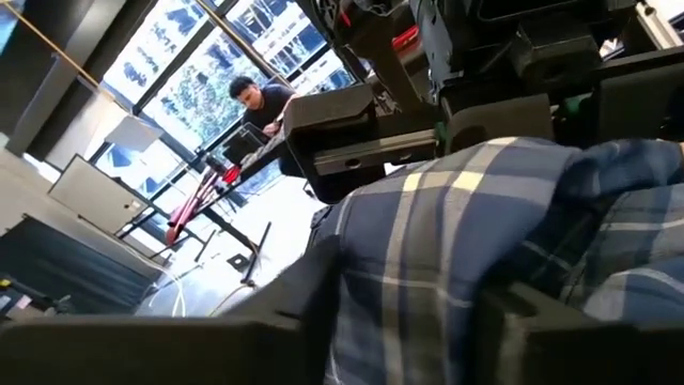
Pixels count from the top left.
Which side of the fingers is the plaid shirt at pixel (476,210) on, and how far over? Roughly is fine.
0.02 meters to the right, approximately.
